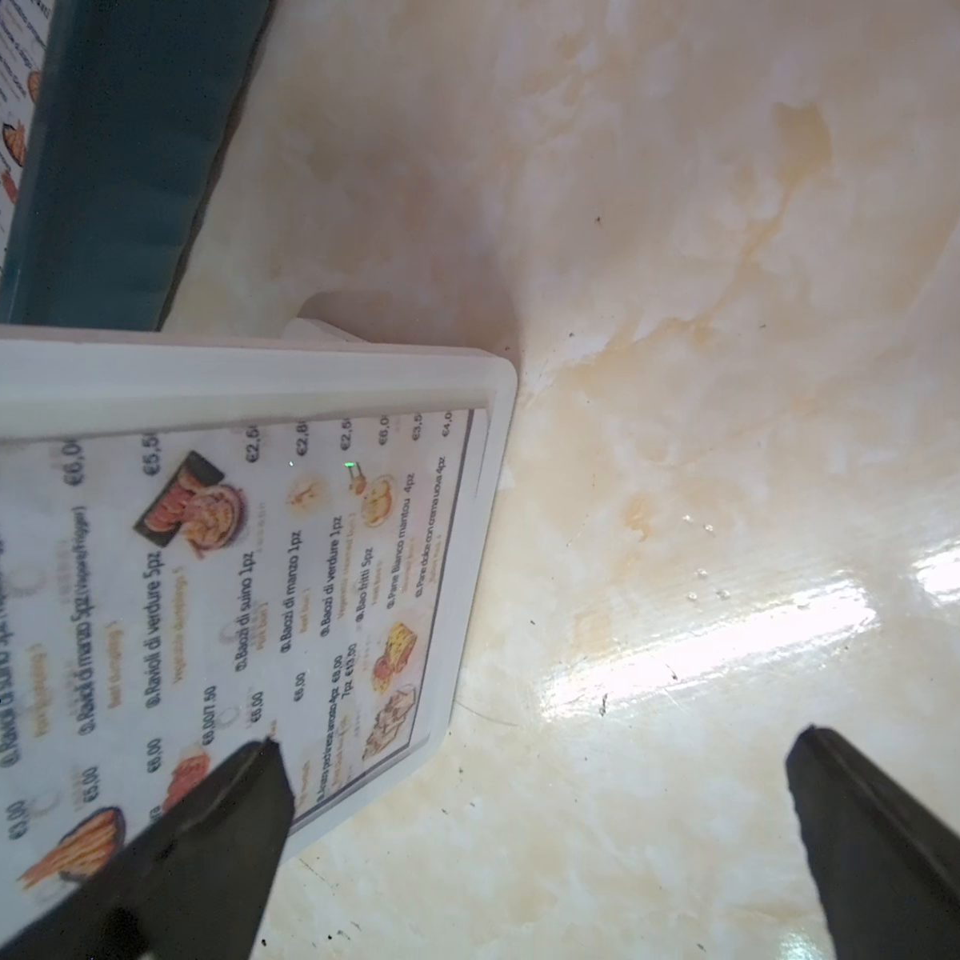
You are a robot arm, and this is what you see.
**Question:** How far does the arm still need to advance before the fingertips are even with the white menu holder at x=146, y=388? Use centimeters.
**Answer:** Something like 3.9 cm.

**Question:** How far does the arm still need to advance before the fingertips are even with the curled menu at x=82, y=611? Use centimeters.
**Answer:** Something like 2.4 cm.

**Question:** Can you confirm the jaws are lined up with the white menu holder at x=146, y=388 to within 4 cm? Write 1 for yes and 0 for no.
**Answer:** 0

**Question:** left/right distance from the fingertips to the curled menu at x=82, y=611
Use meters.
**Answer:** Maybe 0.097 m to the left.

